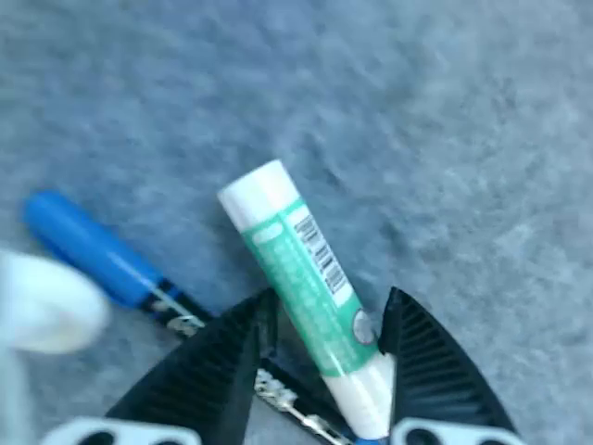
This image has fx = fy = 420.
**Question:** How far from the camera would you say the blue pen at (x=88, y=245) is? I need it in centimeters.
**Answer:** It's 11 centimeters away.

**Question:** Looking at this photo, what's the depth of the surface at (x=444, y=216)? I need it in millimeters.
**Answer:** Its depth is about 127 millimeters.

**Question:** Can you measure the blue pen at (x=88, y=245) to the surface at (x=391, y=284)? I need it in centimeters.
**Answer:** My estimate is 9 centimeters.

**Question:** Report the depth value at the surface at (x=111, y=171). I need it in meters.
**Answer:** The camera is 0.12 meters from the surface at (x=111, y=171).

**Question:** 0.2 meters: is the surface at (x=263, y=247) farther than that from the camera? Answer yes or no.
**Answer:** no

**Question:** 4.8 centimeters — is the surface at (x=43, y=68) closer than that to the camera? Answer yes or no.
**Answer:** no

